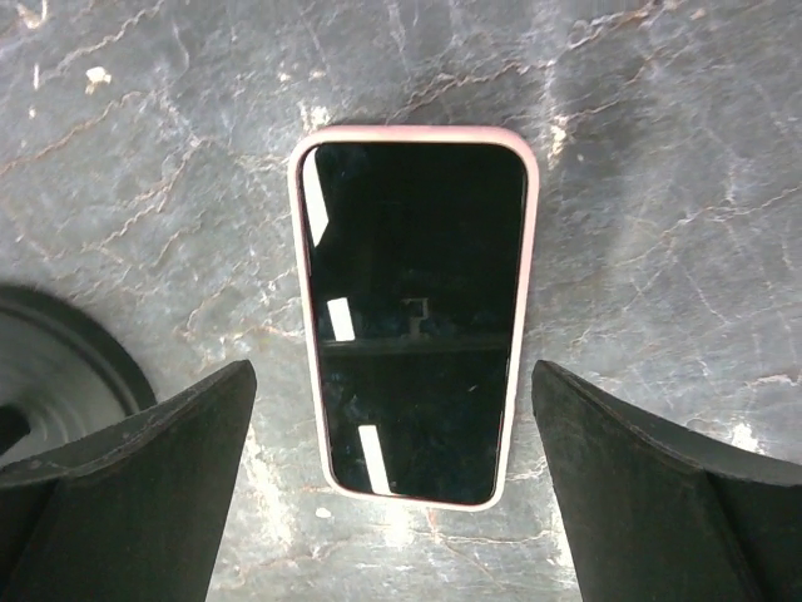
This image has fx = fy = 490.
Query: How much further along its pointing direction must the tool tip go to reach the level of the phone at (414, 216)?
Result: about 4 centimeters
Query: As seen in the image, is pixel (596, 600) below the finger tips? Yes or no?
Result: yes
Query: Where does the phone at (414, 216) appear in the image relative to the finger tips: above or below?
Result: above
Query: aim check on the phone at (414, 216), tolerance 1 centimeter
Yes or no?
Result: no
